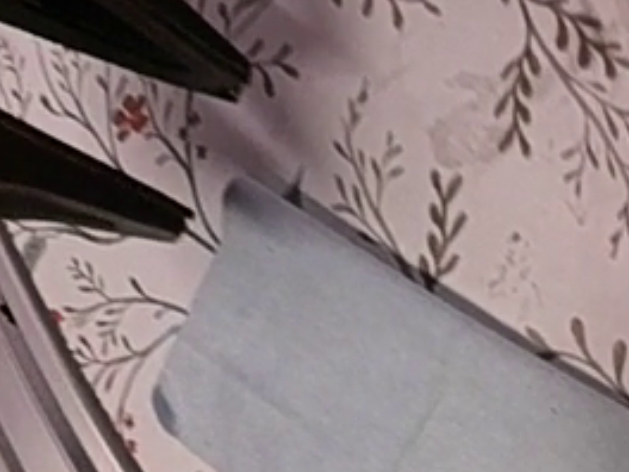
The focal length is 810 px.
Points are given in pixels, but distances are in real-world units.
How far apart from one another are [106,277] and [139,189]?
8.7 centimetres

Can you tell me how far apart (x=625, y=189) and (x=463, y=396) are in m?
0.06

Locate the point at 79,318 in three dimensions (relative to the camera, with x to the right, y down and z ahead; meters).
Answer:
(-0.074, 0.026, 0.248)

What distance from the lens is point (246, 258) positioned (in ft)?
0.69

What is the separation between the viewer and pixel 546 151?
171 millimetres

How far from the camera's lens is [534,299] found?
16.8cm

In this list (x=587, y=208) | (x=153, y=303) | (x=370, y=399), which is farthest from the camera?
(x=153, y=303)

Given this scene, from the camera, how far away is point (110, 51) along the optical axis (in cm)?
18.5

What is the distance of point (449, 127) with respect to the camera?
0.611ft

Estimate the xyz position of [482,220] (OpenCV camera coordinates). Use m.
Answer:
(0.037, -0.003, 0.178)

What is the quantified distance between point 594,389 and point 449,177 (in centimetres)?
5.9

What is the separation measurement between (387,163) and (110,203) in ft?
0.23

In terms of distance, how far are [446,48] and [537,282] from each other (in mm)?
62

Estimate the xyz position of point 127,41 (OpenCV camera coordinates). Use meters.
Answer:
(-0.044, -0.043, 0.179)

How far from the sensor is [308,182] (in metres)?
0.21

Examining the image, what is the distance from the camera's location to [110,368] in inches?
9.31

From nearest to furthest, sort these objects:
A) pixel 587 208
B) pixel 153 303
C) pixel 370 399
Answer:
1. pixel 587 208
2. pixel 370 399
3. pixel 153 303

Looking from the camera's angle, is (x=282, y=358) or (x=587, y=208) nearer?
(x=587, y=208)

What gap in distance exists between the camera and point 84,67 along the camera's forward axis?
0.889 ft

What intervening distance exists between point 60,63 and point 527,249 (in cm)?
18.7

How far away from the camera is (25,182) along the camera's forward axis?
14.9 centimetres

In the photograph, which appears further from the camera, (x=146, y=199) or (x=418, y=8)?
(x=418, y=8)

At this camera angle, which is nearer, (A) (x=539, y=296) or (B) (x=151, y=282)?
(A) (x=539, y=296)
